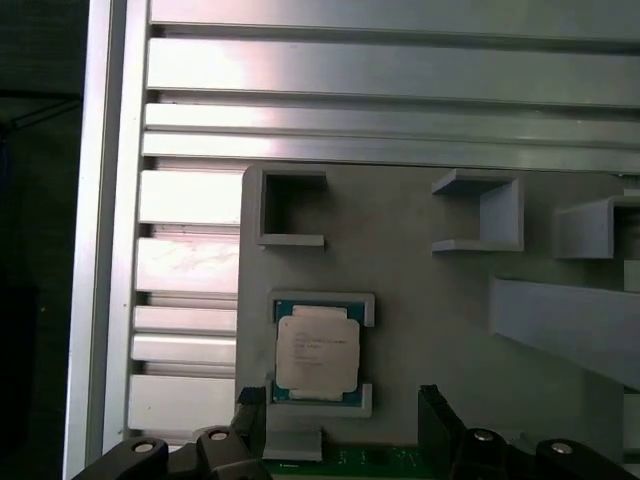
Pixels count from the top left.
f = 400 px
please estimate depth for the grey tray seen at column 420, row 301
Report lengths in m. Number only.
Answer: 0.223
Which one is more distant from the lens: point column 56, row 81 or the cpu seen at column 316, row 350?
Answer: point column 56, row 81
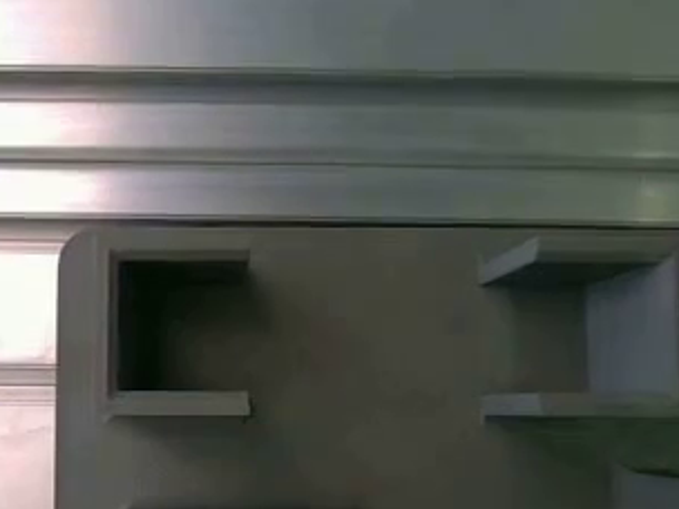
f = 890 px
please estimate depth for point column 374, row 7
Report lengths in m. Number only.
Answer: 0.251
